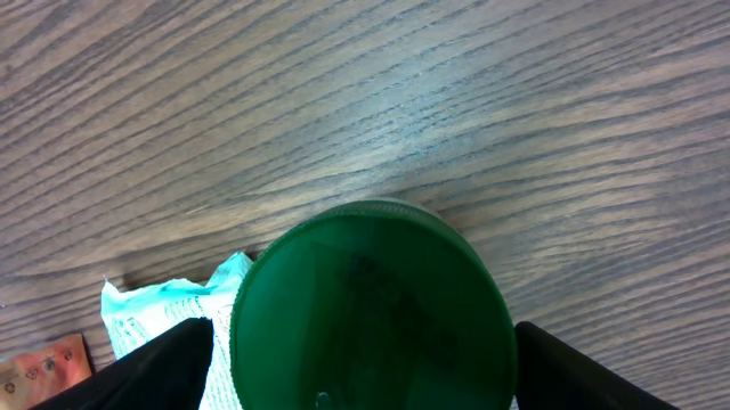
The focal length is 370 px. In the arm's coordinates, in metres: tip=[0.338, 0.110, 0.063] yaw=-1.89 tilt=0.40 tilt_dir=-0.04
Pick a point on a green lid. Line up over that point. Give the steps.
Green lid: at (371, 297)
Going straight down, the gripper lands at: (360, 339)
Offset right in the picture ~ 0.004 m
Offset up in the picture ~ 0.015 m
Picture right, in the arm's axes = (cos(yaw), sin(yaw)) = (cos(-1.89), sin(-1.89)) = (-0.314, -0.949)
Picture up, in the arm's axes = (-sin(yaw), cos(yaw)) = (0.949, -0.314)
Move = offset right * picture right + offset up * picture up = 0.004 * (-0.314, -0.949) + 0.015 * (0.949, -0.314) = (0.013, -0.009) m
New position = tip + move = (0.338, 0.110) + (0.013, -0.009) = (0.351, 0.101) m
Distance to move = sqrt(0.013**2 + (-0.009)**2) = 0.016 m
Lined up before the move (within 0.02 m)? 0.016 < 0.02, so yes
